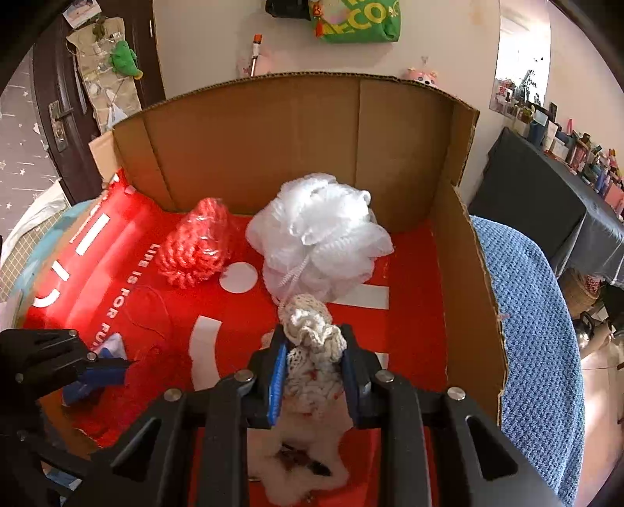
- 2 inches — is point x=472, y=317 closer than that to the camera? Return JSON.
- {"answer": false}
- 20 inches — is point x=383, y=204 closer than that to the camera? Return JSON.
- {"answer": true}
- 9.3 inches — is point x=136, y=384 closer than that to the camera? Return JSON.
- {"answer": true}
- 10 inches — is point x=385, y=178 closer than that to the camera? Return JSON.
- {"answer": true}
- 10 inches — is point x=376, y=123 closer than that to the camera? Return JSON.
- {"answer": true}
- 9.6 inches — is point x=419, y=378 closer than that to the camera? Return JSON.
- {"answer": true}
